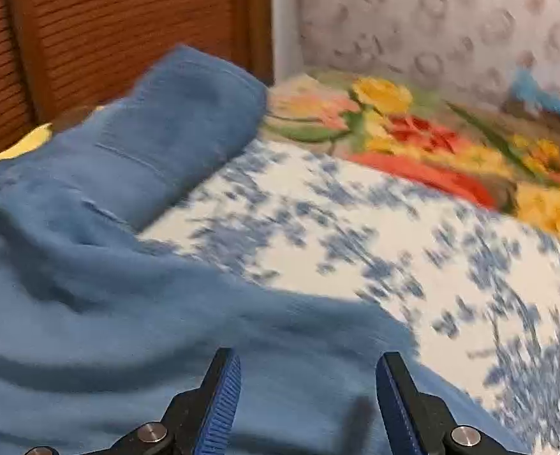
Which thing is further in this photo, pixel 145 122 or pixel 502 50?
pixel 502 50

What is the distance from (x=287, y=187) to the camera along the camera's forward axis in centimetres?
33.6

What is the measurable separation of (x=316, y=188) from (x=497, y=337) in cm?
19.0

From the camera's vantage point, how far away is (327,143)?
948 millimetres

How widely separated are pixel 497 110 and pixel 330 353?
1.98m

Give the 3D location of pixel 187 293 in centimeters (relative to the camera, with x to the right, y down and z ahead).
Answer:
(-4.2, 2.9, 17.1)

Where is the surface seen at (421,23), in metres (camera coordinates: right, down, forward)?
(0.670, -1.019, 1.656)

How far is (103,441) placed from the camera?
12.8cm

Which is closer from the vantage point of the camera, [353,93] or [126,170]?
[126,170]

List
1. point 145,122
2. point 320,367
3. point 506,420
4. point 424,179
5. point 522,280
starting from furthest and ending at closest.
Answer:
point 424,179
point 145,122
point 522,280
point 506,420
point 320,367

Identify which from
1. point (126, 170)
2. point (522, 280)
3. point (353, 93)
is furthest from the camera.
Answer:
point (353, 93)

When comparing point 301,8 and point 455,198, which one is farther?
point 301,8

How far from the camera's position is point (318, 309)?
143 millimetres

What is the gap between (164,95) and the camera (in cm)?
37.7

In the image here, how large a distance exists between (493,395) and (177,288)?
0.583ft

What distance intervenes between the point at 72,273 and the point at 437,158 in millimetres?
914

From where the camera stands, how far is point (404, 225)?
29.2 centimetres

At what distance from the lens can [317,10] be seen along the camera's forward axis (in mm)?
1908

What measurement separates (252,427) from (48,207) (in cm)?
16.8

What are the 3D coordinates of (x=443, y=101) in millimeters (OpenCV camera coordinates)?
(535, -428, 1181)

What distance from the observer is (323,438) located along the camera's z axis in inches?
4.78

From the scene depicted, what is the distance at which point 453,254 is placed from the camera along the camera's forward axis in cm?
26.6

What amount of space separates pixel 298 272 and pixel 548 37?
1852 mm
